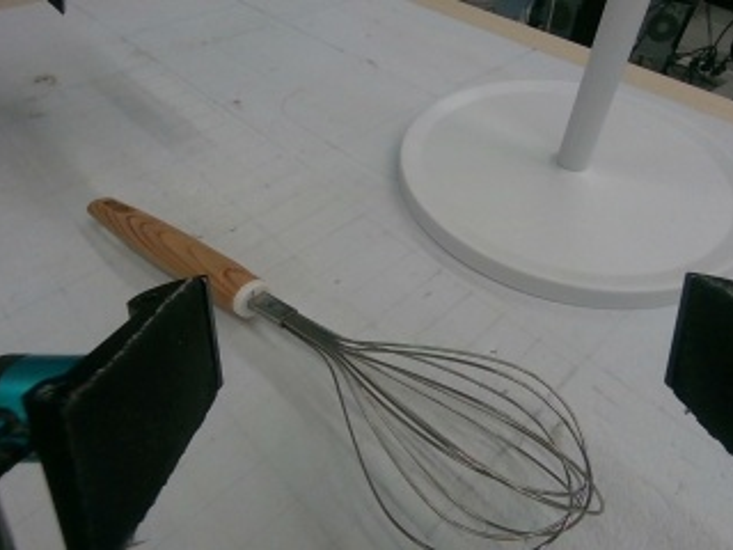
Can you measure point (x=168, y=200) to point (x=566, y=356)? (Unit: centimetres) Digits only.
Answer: 22.7
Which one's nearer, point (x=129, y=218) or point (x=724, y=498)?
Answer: point (x=724, y=498)
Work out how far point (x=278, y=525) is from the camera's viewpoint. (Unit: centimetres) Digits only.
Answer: 16.7
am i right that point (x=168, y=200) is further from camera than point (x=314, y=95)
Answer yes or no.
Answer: No.
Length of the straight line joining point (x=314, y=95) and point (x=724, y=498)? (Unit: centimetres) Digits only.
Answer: 33.8
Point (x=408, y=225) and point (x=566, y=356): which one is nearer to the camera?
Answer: point (x=566, y=356)
